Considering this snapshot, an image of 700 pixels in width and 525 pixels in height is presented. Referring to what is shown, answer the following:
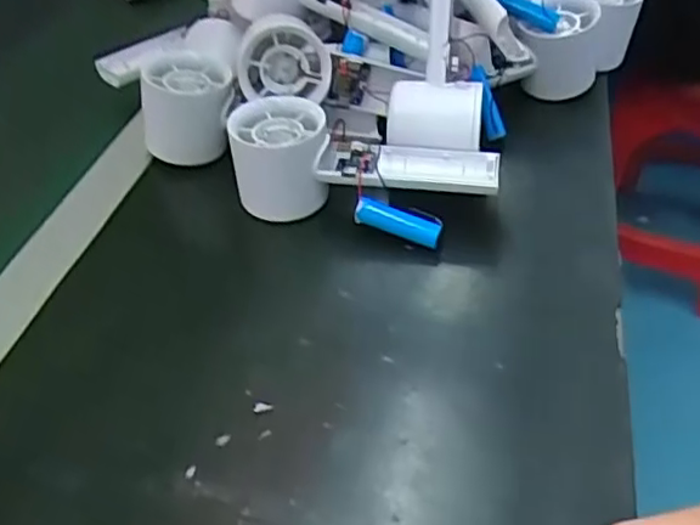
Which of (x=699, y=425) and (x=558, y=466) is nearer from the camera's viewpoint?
(x=558, y=466)

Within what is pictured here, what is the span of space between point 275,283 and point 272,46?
0.15 metres

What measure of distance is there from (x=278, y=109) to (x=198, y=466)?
0.722ft

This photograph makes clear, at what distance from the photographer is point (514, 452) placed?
1.052 feet

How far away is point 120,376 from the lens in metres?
0.36

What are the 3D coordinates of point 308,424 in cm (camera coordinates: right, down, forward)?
(-1.9, 7.4, 33.5)

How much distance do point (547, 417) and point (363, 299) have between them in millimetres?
114

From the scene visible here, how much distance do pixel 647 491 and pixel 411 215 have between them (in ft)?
4.95

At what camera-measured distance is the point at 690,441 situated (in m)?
1.65

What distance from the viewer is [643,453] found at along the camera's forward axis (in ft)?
5.42

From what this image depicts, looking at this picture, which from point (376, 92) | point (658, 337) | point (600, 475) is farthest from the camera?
point (658, 337)

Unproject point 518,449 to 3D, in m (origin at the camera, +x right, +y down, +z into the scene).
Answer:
(0.074, 0.082, 0.322)

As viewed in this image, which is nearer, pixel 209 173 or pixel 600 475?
pixel 600 475

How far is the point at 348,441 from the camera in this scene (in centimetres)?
32.6

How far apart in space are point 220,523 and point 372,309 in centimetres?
13.7

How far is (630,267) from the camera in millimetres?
1442

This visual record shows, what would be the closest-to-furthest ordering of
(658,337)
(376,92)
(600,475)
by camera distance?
1. (600,475)
2. (376,92)
3. (658,337)

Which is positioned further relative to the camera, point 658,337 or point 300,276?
point 658,337

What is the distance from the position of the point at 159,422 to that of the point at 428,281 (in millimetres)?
160

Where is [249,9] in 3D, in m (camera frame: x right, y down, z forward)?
(-0.072, -0.182, 0.527)

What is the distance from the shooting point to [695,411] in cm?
161.8

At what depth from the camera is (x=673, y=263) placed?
1358mm

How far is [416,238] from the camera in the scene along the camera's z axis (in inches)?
16.52
